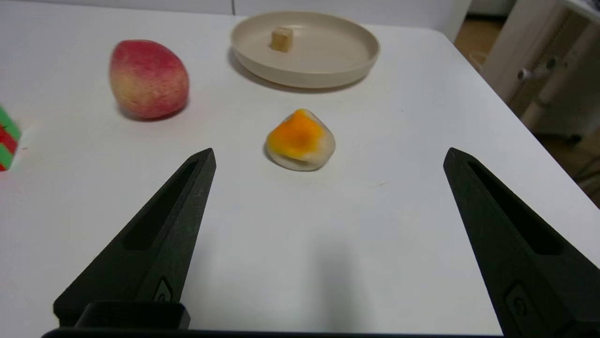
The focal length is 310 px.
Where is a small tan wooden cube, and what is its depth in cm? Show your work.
Position in the image: (282, 35)
Endpoints: (280, 50), (283, 27)
Apparent size = sqrt((283 - 280)^2 + (50 - 27)^2) = 23 px
True size ≈ 3.3 cm
Distance = focal length * true size / apparent size = 310 * 3.3 / 23 = 44.5 cm
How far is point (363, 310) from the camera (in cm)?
20.8
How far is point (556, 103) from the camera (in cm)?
111.0
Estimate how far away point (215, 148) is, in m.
0.305
